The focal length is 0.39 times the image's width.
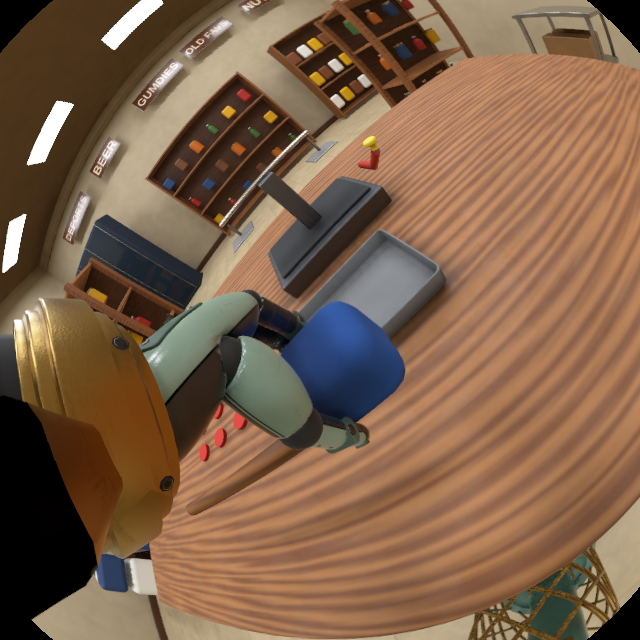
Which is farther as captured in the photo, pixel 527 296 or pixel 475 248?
pixel 475 248

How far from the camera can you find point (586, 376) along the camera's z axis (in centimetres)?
12.4

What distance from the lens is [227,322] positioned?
8.3 cm

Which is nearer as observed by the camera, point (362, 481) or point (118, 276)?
point (362, 481)

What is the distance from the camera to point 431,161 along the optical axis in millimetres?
385

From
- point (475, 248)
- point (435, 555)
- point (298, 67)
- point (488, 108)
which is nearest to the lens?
point (435, 555)

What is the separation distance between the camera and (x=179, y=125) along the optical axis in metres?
3.41

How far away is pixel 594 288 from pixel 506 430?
16.8 centimetres

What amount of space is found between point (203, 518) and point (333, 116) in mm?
6230

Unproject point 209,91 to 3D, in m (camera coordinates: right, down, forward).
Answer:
(-2.204, -4.557, 3.177)

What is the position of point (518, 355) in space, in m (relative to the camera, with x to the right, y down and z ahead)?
(0.186, 0.033, 0.182)

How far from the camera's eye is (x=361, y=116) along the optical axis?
3.35m

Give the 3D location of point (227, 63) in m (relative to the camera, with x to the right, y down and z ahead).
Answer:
(-1.852, -5.135, 2.880)

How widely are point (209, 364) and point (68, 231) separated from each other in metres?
6.80

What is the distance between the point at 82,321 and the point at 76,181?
6.76 metres

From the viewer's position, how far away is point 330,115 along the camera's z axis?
426.8 centimetres

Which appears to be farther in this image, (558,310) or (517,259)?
(517,259)

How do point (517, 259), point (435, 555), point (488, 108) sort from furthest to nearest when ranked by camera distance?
1. point (488, 108)
2. point (517, 259)
3. point (435, 555)

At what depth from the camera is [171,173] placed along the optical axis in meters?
3.70

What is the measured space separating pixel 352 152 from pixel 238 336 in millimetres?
781

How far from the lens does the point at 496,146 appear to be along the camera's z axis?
0.28 m

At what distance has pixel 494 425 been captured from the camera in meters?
0.17

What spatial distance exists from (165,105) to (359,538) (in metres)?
6.17
